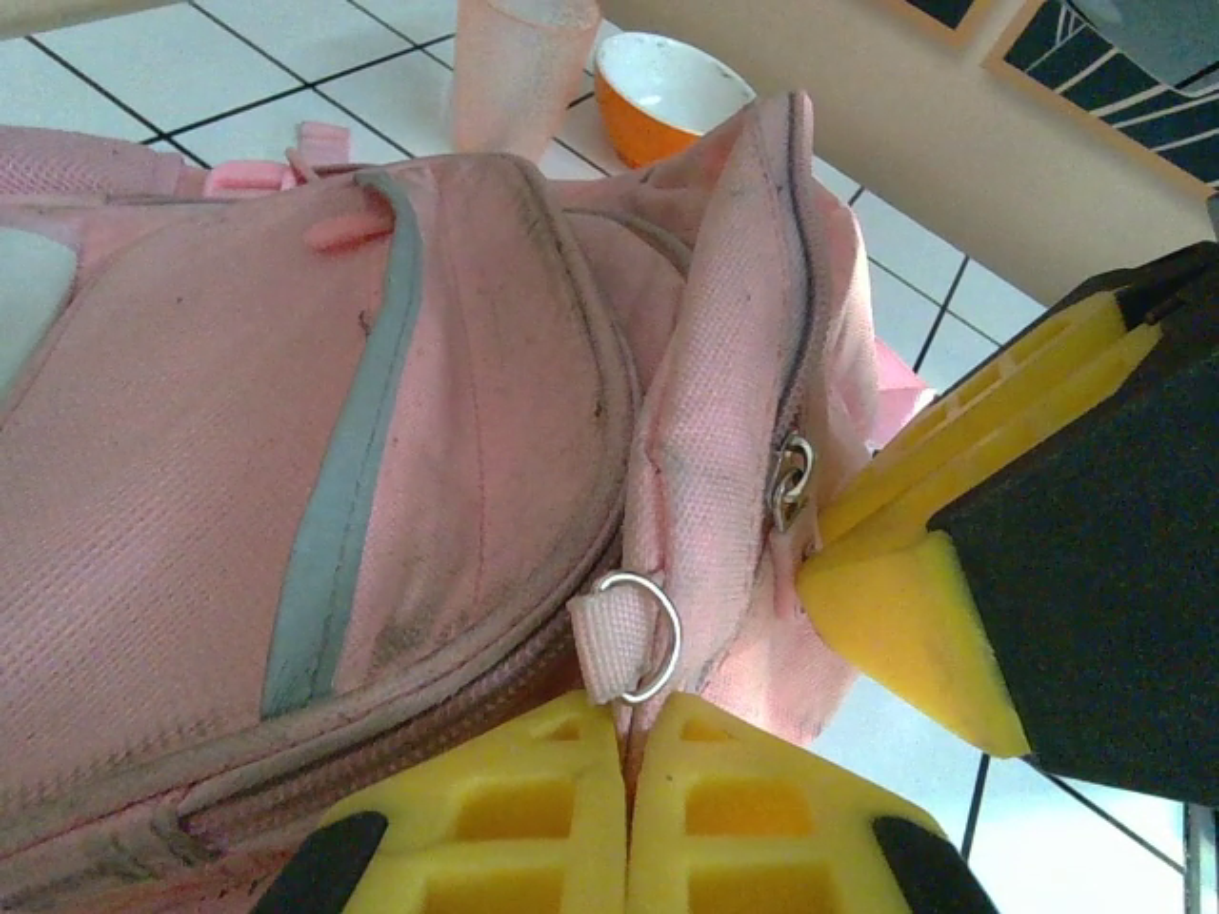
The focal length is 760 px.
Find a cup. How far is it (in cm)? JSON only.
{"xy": [522, 48], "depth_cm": 39.1}
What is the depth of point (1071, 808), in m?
0.328
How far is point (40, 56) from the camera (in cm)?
39.2
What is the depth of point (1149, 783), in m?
0.092
